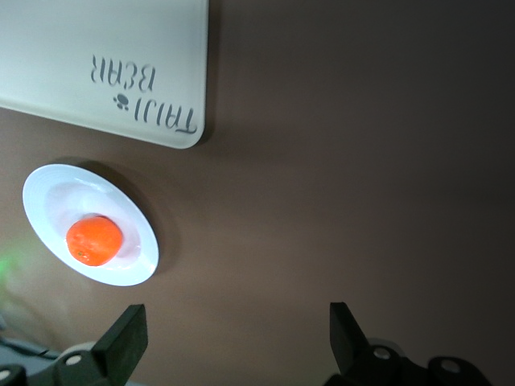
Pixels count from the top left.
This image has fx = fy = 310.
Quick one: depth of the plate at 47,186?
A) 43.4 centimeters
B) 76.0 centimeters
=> A
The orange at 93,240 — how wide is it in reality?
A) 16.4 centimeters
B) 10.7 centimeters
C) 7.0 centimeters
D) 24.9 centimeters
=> C
